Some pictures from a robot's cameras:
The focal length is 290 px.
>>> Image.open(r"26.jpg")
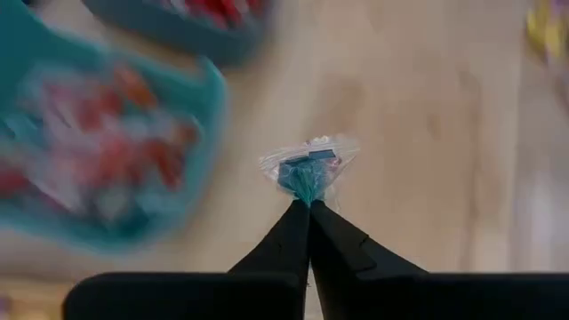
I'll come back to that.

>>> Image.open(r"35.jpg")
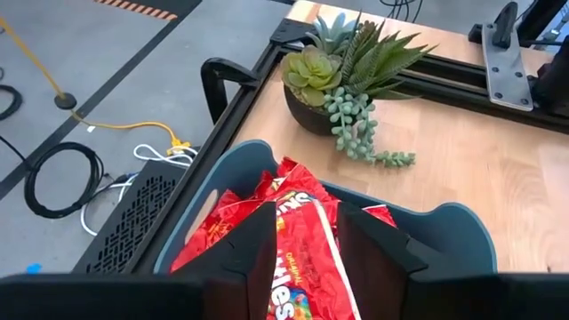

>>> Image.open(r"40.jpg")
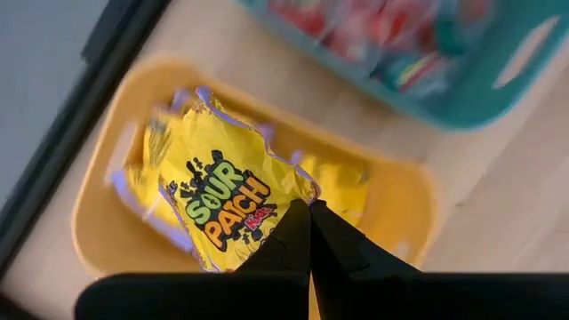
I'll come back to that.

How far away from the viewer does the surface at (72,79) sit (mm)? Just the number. 241
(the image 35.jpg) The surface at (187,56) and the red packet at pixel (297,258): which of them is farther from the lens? surface at (187,56)
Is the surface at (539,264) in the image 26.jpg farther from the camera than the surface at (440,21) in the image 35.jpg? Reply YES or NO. NO
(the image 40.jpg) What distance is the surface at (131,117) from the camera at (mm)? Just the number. 181
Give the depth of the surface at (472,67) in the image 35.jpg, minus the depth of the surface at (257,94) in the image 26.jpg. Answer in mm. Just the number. 84
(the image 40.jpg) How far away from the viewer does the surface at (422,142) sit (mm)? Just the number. 241
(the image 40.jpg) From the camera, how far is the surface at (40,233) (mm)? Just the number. 255
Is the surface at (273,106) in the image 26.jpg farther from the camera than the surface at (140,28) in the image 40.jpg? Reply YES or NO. YES
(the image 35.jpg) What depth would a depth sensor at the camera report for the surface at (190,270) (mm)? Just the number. 58
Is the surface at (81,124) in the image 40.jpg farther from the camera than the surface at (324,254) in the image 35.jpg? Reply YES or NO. YES
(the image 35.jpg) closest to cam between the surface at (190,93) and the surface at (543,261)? surface at (543,261)
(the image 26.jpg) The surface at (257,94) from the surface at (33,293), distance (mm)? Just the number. 242
